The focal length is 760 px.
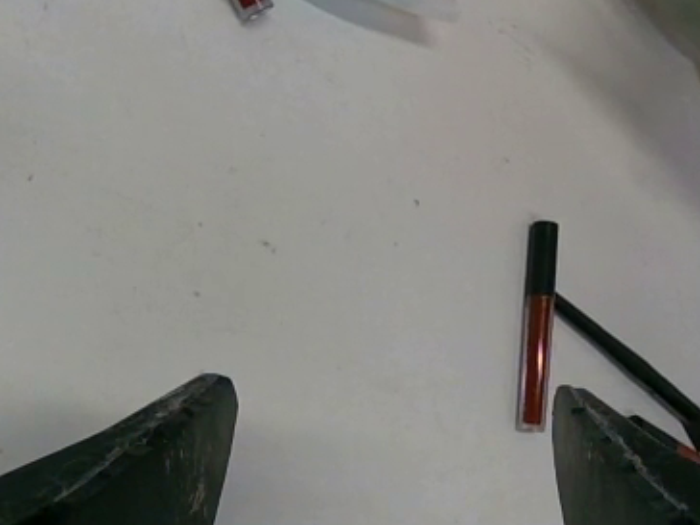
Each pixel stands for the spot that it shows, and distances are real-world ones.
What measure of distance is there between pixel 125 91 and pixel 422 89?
0.135 meters

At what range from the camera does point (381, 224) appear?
322mm

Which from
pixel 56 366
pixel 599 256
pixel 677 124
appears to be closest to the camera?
pixel 56 366

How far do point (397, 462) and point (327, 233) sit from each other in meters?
0.100

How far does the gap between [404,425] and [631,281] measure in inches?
7.19

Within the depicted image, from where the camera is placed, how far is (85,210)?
9.99 inches

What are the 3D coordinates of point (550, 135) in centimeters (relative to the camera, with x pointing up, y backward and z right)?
(6.6, -39.4, 10.6)

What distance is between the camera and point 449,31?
35.9 cm

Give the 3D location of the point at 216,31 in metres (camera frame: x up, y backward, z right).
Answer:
(0.084, -0.288, -0.048)

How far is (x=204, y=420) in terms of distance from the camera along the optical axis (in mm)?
134

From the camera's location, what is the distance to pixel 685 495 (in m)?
0.084

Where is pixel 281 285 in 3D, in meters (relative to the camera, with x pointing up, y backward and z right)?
(-0.009, -0.292, -0.025)

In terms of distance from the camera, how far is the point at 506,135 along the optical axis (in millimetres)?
374

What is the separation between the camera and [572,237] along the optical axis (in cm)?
39.4

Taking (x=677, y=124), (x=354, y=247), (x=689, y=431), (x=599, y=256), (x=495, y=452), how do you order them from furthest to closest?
(x=677, y=124) > (x=689, y=431) > (x=599, y=256) > (x=495, y=452) > (x=354, y=247)

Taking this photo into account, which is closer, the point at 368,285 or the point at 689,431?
the point at 368,285

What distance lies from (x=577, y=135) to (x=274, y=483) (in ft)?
0.818

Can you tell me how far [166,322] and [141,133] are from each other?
0.213 ft

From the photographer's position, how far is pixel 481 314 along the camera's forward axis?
350mm

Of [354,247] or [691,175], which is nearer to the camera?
[354,247]

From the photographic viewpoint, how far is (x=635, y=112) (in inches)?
17.36

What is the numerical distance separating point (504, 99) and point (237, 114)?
14.9 centimetres

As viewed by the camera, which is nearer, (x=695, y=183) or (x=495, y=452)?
(x=495, y=452)
